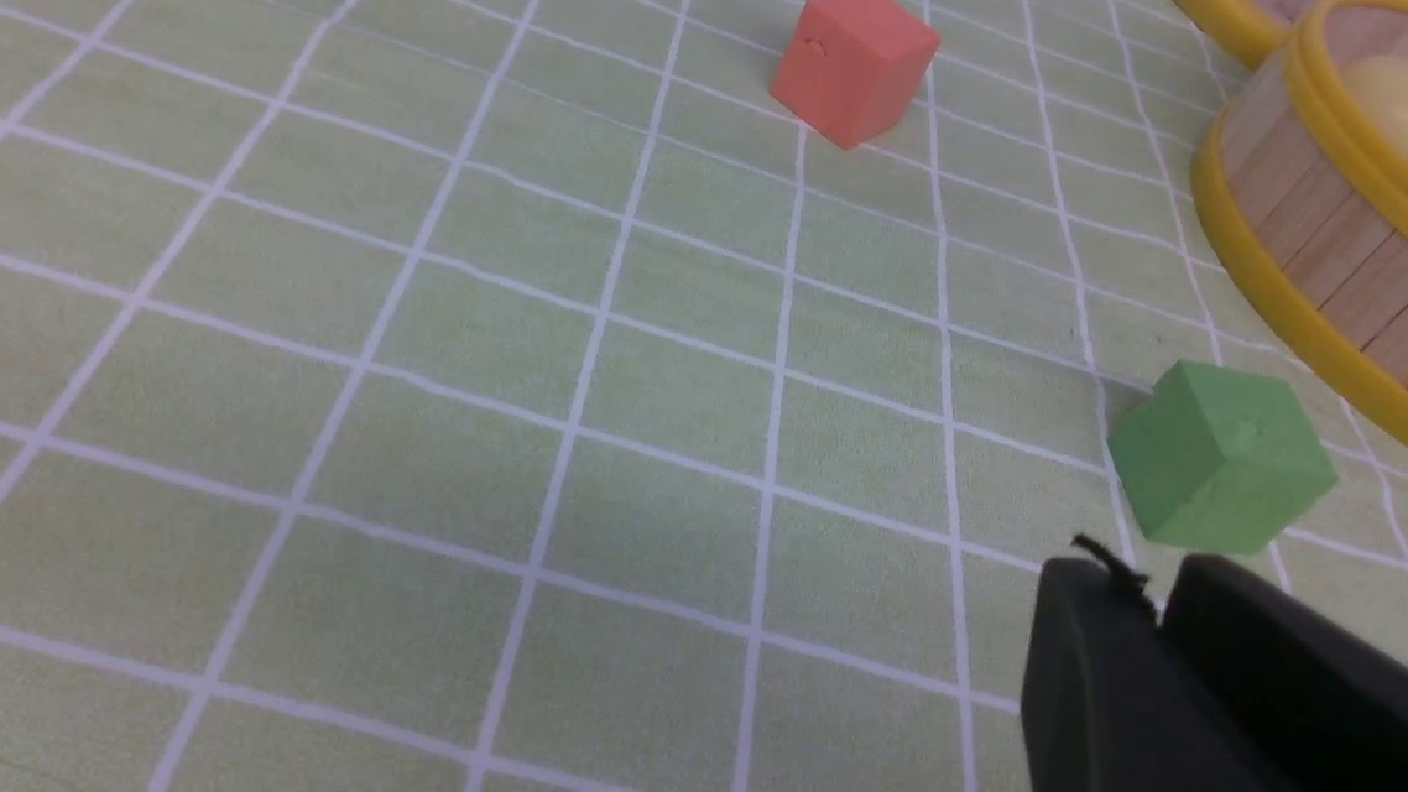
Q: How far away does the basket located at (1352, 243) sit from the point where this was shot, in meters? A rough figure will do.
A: Approximately 0.35 m.
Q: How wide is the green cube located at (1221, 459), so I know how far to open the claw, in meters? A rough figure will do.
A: Approximately 0.05 m.
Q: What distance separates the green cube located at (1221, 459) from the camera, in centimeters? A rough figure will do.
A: Approximately 27 cm.
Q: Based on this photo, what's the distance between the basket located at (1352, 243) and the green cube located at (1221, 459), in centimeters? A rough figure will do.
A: Approximately 13 cm.
